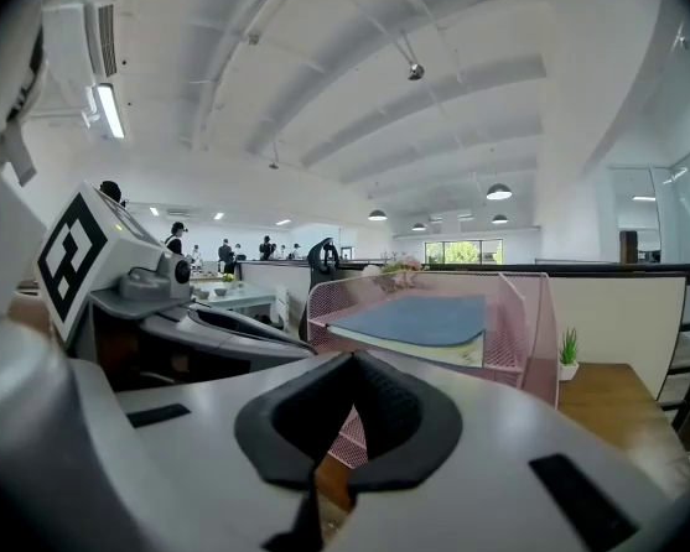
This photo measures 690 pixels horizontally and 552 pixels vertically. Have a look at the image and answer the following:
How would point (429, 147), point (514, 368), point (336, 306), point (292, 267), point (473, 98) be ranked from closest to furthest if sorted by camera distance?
point (514, 368) → point (336, 306) → point (292, 267) → point (473, 98) → point (429, 147)

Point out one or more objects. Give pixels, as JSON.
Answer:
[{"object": "notebook", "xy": [426, 317]}, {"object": "organizer", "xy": [530, 317]}]

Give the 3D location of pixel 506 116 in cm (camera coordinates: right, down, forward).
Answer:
(282.9, -275.6, 194.1)

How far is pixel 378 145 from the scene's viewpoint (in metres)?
3.541

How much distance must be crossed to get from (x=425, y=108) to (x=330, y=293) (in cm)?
378.7

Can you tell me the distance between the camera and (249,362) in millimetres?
98

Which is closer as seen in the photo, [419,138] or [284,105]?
[284,105]

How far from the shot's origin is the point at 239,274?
8.443 feet

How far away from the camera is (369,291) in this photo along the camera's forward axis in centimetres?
35.2

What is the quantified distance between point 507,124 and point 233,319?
15.007ft

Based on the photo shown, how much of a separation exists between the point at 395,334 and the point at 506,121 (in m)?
4.412

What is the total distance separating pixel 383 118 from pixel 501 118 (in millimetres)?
2209

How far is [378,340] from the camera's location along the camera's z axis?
6.62 inches

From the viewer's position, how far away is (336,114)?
8.949 feet

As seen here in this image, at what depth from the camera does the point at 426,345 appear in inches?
5.85

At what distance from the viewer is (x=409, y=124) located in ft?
9.159

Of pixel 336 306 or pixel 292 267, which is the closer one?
pixel 336 306

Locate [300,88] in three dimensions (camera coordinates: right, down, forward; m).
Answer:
(-0.720, -2.784, 2.002)
